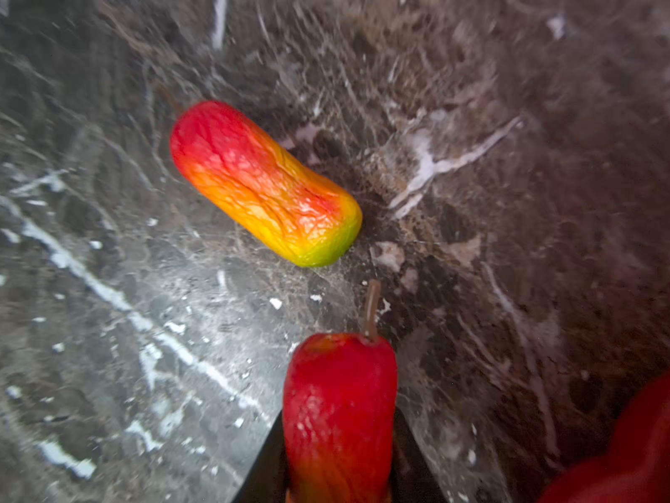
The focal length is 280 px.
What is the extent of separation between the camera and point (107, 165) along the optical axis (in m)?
0.140

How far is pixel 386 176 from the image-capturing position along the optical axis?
134mm

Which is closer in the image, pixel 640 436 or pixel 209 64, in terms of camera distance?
pixel 640 436

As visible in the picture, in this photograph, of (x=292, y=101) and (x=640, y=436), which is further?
(x=292, y=101)

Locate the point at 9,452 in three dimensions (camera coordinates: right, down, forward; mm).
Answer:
(-170, 98, 148)

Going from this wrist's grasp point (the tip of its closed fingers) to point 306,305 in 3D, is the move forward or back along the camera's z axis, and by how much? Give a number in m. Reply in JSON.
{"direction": "forward", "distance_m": 0.043}

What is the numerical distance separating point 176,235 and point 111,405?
0.291ft

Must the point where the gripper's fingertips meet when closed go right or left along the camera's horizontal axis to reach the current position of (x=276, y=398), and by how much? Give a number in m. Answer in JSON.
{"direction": "left", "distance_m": 0.029}

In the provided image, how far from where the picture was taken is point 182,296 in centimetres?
14.0

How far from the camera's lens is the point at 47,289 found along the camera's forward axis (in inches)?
5.65

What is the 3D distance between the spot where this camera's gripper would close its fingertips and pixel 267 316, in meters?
0.059

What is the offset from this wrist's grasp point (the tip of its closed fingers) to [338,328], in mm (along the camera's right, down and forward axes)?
(2, -17, 43)

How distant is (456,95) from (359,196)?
0.062m

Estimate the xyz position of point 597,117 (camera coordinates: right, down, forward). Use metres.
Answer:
(0.119, -0.057, 0.128)

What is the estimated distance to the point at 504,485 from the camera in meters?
0.134

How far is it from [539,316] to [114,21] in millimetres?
240

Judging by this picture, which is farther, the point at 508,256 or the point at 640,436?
the point at 508,256

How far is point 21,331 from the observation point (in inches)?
5.71

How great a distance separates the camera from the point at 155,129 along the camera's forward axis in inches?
5.46

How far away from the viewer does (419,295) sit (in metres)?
0.134

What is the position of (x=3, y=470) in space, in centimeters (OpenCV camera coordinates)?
(-17.4, 10.7, 14.8)

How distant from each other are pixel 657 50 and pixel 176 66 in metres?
0.219

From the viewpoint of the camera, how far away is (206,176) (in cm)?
10.9

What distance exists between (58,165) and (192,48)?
85 mm
